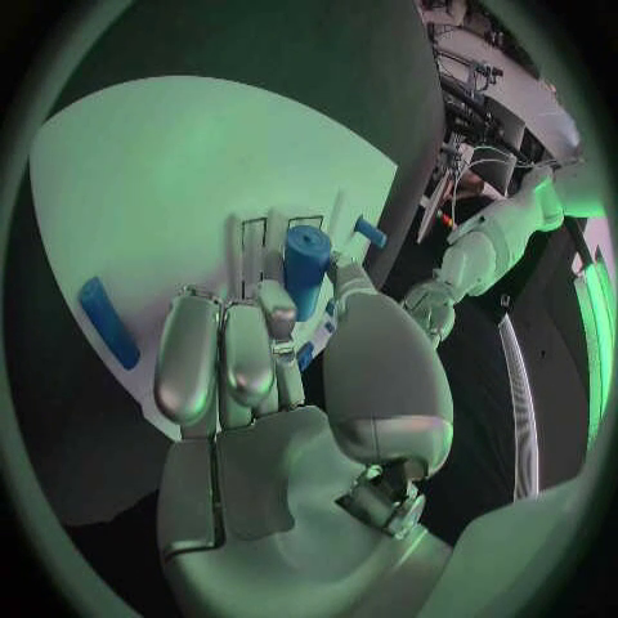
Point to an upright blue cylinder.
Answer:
(307, 264)

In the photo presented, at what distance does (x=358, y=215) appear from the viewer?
0.214 m

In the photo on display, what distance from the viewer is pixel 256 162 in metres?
0.093

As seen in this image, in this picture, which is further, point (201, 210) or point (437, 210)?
point (437, 210)

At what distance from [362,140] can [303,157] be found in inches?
3.46

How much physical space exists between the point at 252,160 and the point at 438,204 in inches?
66.06

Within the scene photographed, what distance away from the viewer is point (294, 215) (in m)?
0.140

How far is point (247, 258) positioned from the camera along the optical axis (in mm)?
117

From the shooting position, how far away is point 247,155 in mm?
87

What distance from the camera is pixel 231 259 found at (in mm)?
118

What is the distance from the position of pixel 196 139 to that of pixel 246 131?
30mm

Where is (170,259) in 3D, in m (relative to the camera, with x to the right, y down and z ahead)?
(-0.080, -0.024, 0.084)

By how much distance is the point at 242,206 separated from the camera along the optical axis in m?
0.103

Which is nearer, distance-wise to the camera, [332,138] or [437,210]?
[332,138]

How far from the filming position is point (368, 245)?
310mm

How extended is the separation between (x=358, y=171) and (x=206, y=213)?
0.542 feet

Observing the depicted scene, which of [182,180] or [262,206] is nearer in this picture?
[182,180]

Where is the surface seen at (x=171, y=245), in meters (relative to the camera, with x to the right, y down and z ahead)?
(-0.077, -0.030, 0.081)
